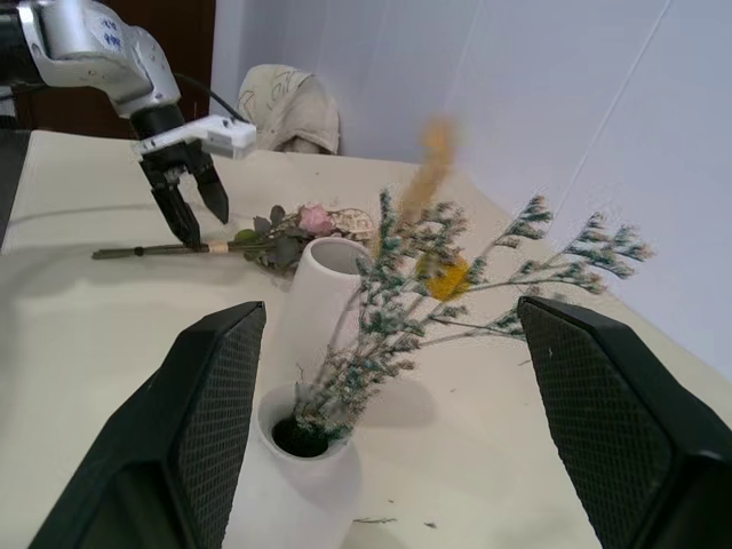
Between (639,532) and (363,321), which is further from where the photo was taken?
(363,321)

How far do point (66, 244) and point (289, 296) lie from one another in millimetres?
291

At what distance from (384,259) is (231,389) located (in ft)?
0.351

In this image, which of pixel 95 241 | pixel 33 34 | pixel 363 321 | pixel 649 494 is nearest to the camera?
pixel 649 494

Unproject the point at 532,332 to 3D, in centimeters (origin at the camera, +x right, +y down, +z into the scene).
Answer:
(3.8, 1.3, 10.0)

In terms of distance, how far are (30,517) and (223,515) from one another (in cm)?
29.9

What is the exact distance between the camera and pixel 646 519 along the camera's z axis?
0.062 m

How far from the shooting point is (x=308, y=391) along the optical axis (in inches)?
9.15

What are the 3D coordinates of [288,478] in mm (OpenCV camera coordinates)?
(-33, 96, 209)

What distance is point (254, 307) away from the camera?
9.7 centimetres

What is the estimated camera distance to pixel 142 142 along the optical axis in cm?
43.1

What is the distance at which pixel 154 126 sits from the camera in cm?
42.9

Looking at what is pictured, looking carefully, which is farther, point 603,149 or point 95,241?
point 603,149

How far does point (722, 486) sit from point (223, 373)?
0.237 feet

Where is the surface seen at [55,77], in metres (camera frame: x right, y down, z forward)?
(-0.246, -0.159, 0.364)

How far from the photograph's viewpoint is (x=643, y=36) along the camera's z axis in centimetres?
69.4

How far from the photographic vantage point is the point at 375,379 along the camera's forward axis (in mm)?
201

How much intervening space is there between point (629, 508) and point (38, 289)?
49.2cm

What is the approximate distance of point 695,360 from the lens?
2.098ft

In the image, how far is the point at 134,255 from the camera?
1.598ft

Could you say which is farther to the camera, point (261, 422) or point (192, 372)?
point (261, 422)

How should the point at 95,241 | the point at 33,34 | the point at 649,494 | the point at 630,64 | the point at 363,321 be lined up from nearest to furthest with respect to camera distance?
the point at 649,494 < the point at 363,321 < the point at 33,34 < the point at 95,241 < the point at 630,64

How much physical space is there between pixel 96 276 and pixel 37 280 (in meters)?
0.050
